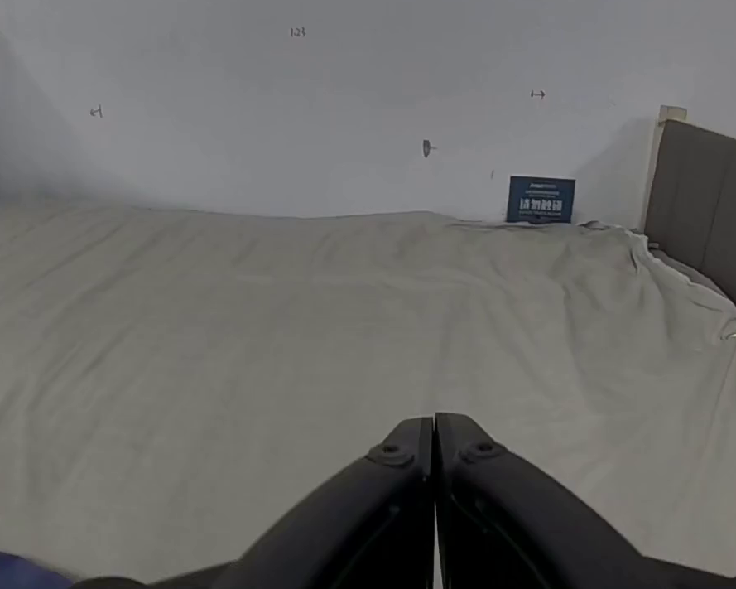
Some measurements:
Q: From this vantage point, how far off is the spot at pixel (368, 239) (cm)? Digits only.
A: 102.9
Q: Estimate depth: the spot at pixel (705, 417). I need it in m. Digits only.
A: 0.466
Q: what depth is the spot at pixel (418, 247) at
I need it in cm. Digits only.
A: 99.1
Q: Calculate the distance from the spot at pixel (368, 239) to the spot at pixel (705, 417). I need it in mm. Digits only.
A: 749
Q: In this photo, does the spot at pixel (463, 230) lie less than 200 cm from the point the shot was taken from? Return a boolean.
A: True
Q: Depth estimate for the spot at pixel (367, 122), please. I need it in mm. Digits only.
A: 1128
